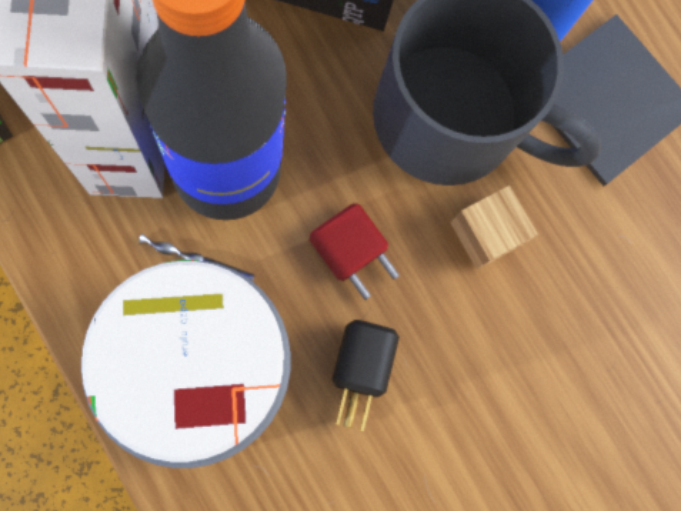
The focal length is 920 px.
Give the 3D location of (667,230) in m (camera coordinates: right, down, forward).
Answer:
(0.186, -0.014, 0.518)

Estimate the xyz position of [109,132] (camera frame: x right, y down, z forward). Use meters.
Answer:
(-0.096, -0.051, 0.381)

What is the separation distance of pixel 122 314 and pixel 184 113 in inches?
3.48

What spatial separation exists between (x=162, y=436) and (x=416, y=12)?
0.761 feet

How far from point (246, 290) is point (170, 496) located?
5.87 inches

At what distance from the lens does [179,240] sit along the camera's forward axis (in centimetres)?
49.5

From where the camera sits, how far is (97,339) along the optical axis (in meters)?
0.373

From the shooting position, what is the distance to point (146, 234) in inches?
19.44

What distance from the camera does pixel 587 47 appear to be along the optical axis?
526 mm

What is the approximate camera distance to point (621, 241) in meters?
0.514

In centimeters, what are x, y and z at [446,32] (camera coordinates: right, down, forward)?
(5.8, -12.3, 50.0)

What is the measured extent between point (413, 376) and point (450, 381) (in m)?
0.020

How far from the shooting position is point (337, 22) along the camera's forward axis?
523 millimetres

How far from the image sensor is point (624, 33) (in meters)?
0.529

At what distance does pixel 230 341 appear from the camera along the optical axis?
377mm

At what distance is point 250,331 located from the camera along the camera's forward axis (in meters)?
0.378
